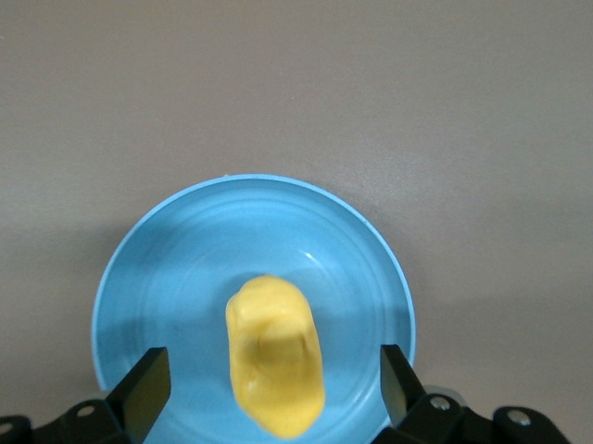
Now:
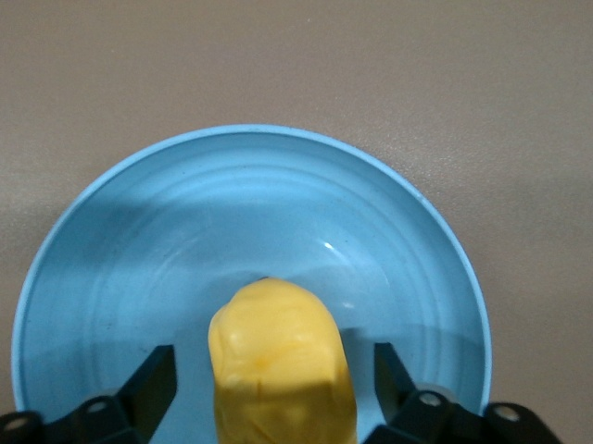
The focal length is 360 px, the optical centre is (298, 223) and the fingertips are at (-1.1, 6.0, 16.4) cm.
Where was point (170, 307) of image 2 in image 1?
[196, 297]
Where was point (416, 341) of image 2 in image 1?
[369, 319]
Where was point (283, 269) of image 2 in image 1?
[275, 270]
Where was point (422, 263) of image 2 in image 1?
[371, 265]
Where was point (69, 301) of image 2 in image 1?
[127, 292]
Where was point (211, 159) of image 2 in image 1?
[225, 195]
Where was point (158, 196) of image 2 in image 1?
[188, 220]
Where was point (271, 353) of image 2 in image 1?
[266, 320]
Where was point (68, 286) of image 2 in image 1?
[126, 283]
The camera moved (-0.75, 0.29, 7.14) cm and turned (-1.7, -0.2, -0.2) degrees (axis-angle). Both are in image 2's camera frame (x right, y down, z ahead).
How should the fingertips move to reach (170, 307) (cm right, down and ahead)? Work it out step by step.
Same point in image 1: (196, 297)
Lens distortion: small
Without the rotation = (196, 297) rotated by (1.7, 0.2, 0.2) degrees = (198, 286)
Shift in x = 198 - 170 = 28 px
Pixels from centre = 198 - 298 = -100 px
Depth = (focal length · move right - pixels from centre · move ahead) / shift = (360 · (-0.75) - (-100) · 7.14) / 28 = (-270 - (-714)) / 28 = 444 / 28 = 15.9 cm
Right of the camera = (x - centre x) · depth / focal length = (170 - 298) · 15.9 / 360 = -5.7 cm
Down from the camera = (y - centre y) · depth / focal length = (307 - 223) · 15.9 / 360 = 3.7 cm
From the fingertips = (right, down, depth) - fingertips = (-5.7, 3.7, 15.9) - (-1.1, 6.0, 16.4) = (-4.6, -2.3, -0.5) cm
Between the fingers? no
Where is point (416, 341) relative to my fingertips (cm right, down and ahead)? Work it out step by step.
Same point in image 1: (369, 319)
Lens distortion: small
Without the rotation = (369, 319) rotated by (1.7, 0.2, 0.2) degrees = (369, 308)
Shift in x = 369 - 416 = -47 px
Pixels from centre = 369 - 298 = 71 px
Depth = (focal length · move right - pixels from centre · move ahead) / shift = (360 · (-0.75) - 71 · 7.14) / (-47) = (-270 - 506.94) / (-47) = -776.94 / (-47) = 16.5 cm
Right of the camera = (x - centre x) · depth / focal length = (416 - 298) · 16.5 / 360 = 5.4 cm
Down from the camera = (y - centre y) · depth / focal length = (341 - 223) · 16.5 / 360 = 5.4 cm
From the fingertips = (right, down, depth) - fingertips = (5.4, 5.4, 16.5) - (-1.1, 6.0, 16.4) = (6.5, -0.6, 0.1) cm
Between the fingers? no
